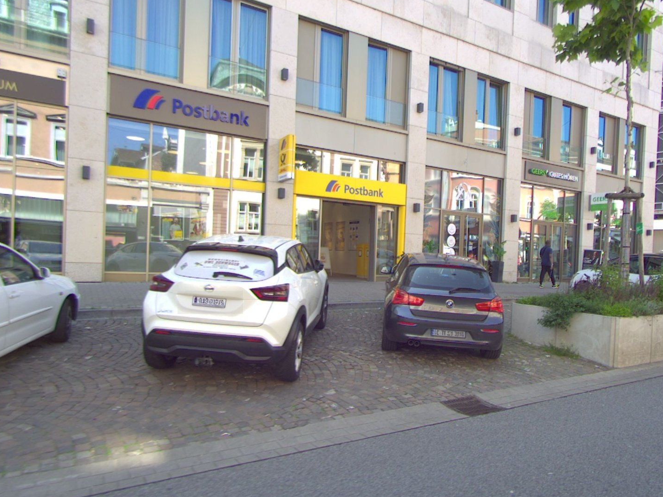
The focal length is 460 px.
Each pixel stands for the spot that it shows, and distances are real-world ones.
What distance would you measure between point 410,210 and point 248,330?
11705 mm

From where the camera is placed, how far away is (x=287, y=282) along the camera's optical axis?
5287 millimetres

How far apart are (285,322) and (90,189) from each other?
8.46m

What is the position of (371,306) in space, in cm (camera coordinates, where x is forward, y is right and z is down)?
(1036, 93, 126)

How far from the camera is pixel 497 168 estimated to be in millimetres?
17720

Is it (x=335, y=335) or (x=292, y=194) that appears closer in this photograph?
(x=335, y=335)

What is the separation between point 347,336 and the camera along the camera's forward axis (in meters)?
7.54

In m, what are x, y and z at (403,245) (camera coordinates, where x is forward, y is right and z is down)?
(15.61, 2.47, -0.10)

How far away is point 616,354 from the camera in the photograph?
21.4ft

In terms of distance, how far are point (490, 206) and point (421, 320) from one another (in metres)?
13.1

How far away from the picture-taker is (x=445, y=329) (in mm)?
6070

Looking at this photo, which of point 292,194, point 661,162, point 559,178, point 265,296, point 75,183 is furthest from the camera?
point 661,162

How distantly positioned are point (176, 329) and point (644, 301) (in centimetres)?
687

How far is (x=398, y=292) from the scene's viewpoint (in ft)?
21.1

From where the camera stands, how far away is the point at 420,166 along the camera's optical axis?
15.8 meters

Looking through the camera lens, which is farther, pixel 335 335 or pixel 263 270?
pixel 335 335

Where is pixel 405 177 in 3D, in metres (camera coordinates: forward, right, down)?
(15.55, 2.54, -2.32)

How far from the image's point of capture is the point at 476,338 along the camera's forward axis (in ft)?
19.5

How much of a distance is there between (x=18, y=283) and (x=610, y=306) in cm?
790

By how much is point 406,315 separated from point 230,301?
2.51 meters

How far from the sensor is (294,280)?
5.53m

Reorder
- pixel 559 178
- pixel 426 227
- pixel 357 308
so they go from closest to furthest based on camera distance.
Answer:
1. pixel 357 308
2. pixel 426 227
3. pixel 559 178

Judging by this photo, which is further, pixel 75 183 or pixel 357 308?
pixel 75 183
